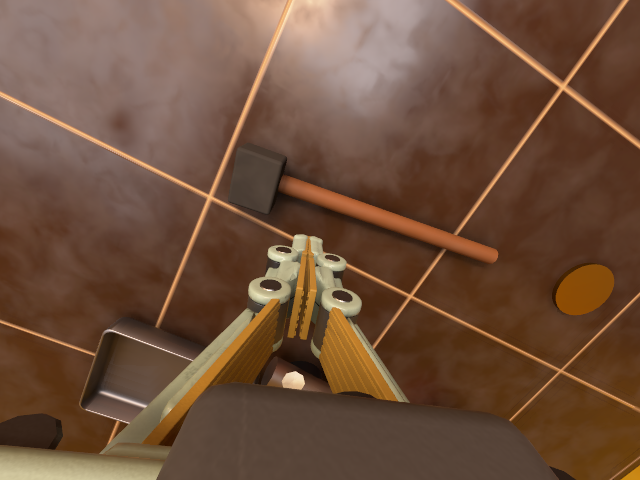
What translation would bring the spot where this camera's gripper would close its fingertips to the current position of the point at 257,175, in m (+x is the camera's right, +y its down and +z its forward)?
(-0.042, -0.074, 0.015)

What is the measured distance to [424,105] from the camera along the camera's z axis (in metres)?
0.239

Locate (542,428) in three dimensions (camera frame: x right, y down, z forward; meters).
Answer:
(0.333, 0.282, 0.381)

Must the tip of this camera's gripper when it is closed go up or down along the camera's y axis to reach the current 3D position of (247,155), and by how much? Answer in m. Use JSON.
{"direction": "up", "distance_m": 0.088}

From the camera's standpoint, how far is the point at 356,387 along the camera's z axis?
94 millimetres

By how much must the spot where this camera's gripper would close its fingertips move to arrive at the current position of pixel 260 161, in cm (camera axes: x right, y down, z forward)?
(-3.8, -8.4, 0.9)

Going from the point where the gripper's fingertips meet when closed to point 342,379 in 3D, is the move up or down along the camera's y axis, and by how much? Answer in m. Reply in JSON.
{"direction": "down", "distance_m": 0.039}

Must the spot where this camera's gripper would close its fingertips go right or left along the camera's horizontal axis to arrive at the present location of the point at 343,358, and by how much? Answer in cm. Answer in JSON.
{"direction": "right", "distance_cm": 2.2}

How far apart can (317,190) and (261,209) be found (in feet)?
0.184

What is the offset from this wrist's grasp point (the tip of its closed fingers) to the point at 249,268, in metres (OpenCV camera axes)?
(-0.067, 0.014, 0.081)

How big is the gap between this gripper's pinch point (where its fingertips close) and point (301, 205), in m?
0.082

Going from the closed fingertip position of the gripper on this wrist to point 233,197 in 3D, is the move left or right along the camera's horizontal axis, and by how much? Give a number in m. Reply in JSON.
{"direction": "left", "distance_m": 0.066}

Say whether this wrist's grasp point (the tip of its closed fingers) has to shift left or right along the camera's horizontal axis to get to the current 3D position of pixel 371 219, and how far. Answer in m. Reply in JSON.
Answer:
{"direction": "right", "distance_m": 0.063}

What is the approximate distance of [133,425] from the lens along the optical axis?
66mm

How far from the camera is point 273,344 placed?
128 millimetres

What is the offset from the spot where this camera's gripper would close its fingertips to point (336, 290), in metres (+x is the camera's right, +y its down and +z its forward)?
(0.021, 0.008, -0.071)

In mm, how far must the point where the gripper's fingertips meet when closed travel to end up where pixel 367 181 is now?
113

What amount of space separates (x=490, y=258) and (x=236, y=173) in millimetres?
269

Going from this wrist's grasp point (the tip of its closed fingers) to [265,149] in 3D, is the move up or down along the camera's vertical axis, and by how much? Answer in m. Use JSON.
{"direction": "up", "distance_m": 0.100}
